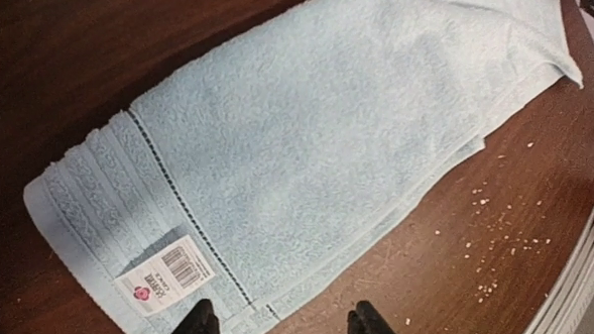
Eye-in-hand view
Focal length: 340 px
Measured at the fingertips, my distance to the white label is 0.099 m.
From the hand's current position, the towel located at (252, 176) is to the left.
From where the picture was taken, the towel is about 0.195 m away.
